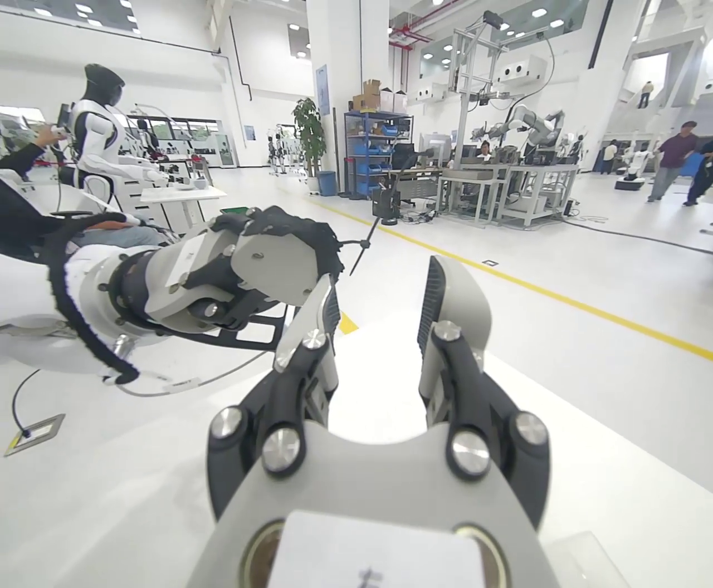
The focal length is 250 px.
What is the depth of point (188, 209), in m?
2.342
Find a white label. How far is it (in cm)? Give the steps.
Pixel: (379, 550)
Opposite edges: (277, 549), (479, 549)
Apparent size = 479 - 277 = 202 px
Actual size ≈ 3.5 cm
Distance = focal length * actual size / apparent size = 250 * 3.5 / 202 = 4.3 cm
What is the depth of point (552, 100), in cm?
495.2
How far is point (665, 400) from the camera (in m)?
1.110
